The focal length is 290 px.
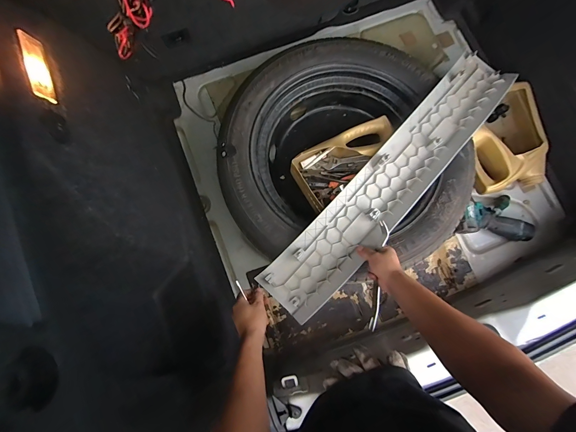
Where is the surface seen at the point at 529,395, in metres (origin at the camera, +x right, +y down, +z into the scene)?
(0.267, 0.199, 0.332)

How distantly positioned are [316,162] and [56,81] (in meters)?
0.567

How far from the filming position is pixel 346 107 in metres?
0.876

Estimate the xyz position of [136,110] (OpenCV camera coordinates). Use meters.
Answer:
(-0.333, -0.231, 0.642)

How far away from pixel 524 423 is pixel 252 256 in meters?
0.632

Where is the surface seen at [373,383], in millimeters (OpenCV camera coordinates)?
(155, 305, 542)

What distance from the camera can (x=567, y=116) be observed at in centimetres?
74.5

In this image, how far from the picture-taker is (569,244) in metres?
0.838

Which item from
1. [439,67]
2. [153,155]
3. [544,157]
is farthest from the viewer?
[439,67]

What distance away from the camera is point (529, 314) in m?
0.613

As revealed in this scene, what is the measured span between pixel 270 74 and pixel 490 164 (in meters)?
0.645

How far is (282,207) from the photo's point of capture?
0.740m

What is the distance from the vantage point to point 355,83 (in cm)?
82.8

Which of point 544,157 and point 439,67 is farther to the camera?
point 439,67

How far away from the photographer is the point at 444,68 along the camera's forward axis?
0.945 metres

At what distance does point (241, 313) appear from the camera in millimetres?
560

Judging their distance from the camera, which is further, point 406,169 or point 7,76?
point 406,169

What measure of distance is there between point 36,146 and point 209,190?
1.765 feet

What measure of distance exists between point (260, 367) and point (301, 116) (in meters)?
0.665

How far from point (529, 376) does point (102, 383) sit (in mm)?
473

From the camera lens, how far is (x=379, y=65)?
787 millimetres

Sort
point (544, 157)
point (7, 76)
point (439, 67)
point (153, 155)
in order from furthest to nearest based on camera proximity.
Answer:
point (439, 67), point (544, 157), point (153, 155), point (7, 76)

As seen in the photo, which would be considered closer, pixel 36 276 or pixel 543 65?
pixel 36 276
